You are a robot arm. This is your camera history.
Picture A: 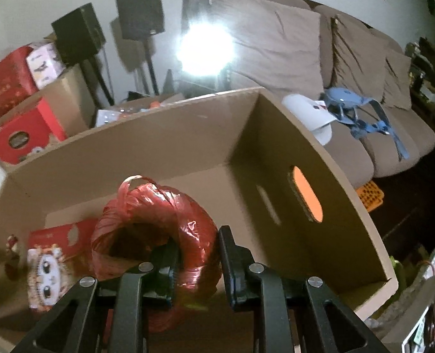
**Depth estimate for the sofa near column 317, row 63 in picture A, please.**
68.4 cm

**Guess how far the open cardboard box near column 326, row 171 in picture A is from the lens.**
14.1 cm

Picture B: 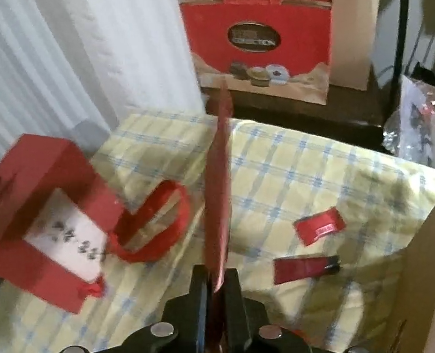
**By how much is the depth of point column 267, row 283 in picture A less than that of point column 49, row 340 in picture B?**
15.1 cm

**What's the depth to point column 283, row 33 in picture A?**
58.6 cm

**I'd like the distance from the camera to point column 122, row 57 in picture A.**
73.6 cm

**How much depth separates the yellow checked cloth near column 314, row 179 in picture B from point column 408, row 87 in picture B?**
26.4 cm

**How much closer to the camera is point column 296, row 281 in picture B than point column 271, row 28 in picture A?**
34.8 cm

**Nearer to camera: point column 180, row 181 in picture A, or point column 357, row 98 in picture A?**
Point column 180, row 181 in picture A

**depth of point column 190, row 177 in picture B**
31.2 cm

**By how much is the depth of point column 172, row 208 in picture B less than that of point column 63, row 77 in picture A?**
16.2 cm

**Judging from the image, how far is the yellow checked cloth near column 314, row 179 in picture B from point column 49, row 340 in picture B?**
31.8 cm

